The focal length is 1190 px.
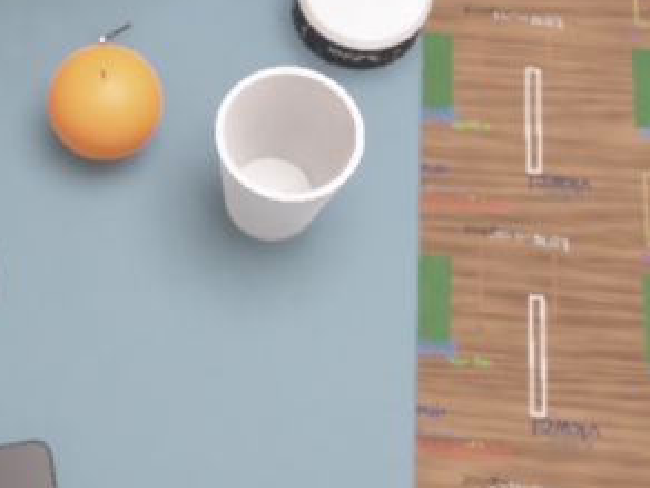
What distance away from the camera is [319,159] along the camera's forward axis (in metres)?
0.732

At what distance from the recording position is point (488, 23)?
1.674 meters

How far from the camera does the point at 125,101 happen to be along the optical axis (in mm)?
694

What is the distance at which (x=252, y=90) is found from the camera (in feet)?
2.241

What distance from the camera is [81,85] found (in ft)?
2.265
